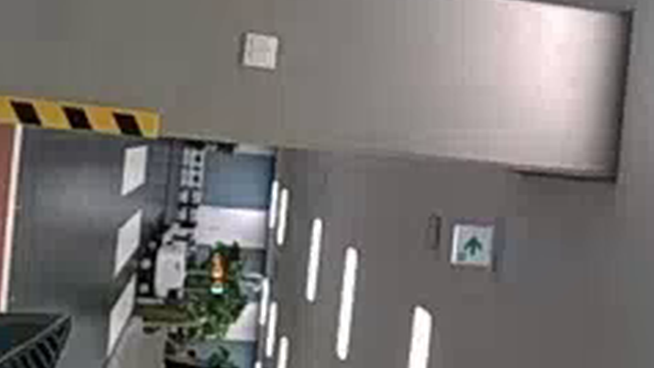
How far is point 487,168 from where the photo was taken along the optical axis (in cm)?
376.0

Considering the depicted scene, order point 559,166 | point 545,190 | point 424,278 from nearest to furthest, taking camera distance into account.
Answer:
point 559,166 < point 545,190 < point 424,278

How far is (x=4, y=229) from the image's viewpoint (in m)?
3.050

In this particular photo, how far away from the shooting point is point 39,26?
211.8 centimetres

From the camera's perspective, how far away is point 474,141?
2.440 metres

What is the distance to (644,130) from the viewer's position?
7.918 feet

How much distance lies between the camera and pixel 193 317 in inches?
353.56

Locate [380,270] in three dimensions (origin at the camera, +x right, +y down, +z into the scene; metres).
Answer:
(0.506, 0.830, 5.853)

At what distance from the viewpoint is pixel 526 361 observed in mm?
3168

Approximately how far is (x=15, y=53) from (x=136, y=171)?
5511 millimetres

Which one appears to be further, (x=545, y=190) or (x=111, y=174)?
(x=111, y=174)

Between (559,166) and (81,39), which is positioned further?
(559,166)

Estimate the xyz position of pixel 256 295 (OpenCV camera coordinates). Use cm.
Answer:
(-130.4, 203.6, 1101.2)

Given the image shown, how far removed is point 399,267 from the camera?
5302mm

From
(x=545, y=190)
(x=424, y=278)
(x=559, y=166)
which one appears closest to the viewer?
(x=559, y=166)

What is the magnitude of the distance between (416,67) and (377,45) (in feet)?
0.585

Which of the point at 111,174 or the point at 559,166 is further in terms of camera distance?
the point at 111,174

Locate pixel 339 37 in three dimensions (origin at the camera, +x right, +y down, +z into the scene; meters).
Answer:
(0.046, -0.580, 2.319)

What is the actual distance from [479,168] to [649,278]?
1.622 meters

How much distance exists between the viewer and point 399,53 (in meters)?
2.365

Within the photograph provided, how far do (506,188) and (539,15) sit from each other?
4.134ft

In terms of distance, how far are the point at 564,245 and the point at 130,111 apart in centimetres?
207.3

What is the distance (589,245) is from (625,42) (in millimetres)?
891
